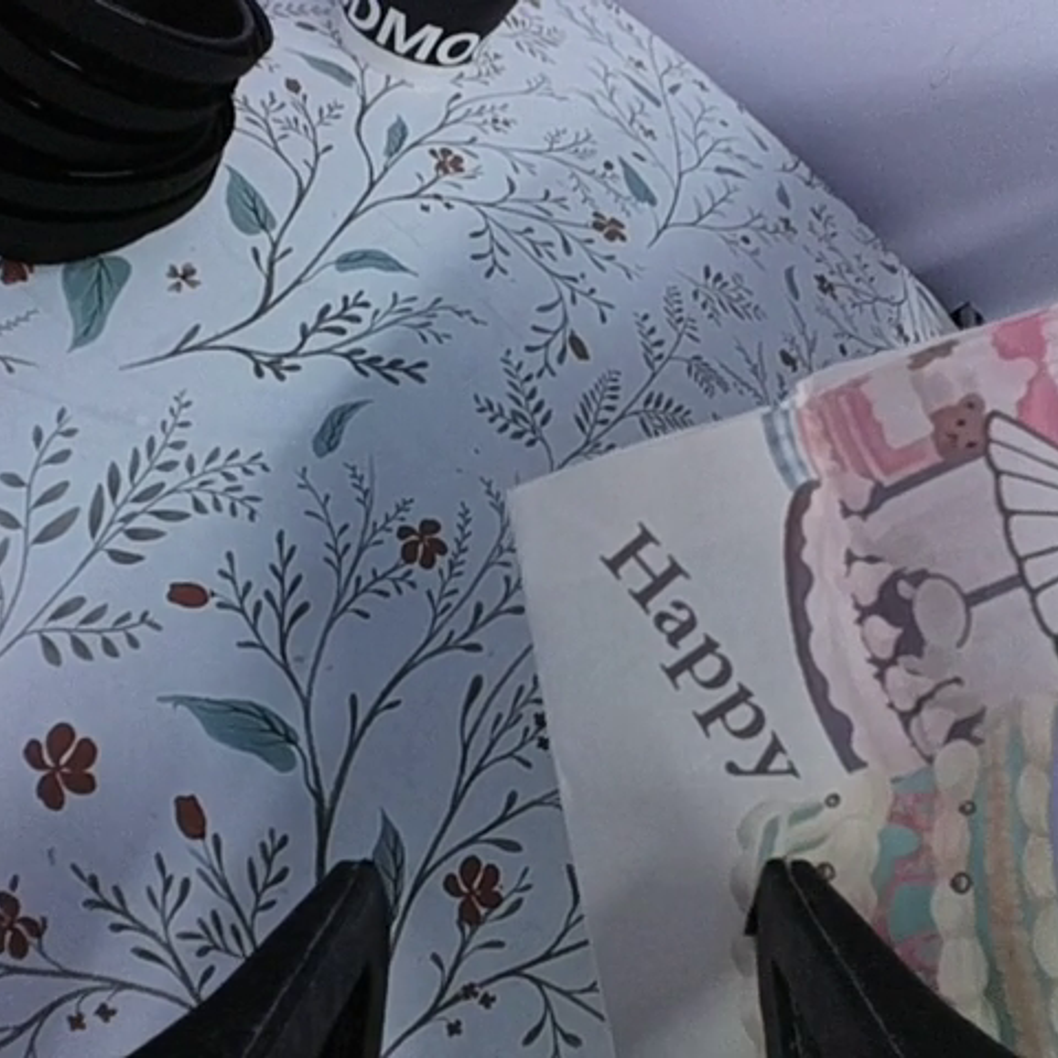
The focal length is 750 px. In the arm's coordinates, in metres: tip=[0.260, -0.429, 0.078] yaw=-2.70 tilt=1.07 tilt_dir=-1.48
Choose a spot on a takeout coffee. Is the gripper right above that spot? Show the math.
Takeout coffee: pixel (441, 34)
Going straight down, the gripper lands at: (392, 897)
Offset right in the picture ≈ -0.036 m (measured in the arm's xy plane; from this camera angle, the point appears right of the landing spot)
Offset up in the picture ≈ 0.294 m
Picture right, in the arm's axes = (cos(yaw), sin(yaw)) = (cos(-2.70), sin(-2.70)) = (-0.904, -0.427)
Picture up, in the arm's axes = (-sin(yaw), cos(yaw)) = (0.427, -0.904)
Move = offset right × picture right + offset up × picture up = -0.036 × (-0.904, -0.427) + 0.294 × (0.427, -0.904) = (0.158, -0.250) m
New position = tip + move = (0.260, -0.429) + (0.158, -0.250) = (0.418, -0.679) m
Length of the move = √(0.158² + (-0.250)²) = 0.296 m
Lined up (within 0.02 m)? 0.296 ≥ 0.02, so no
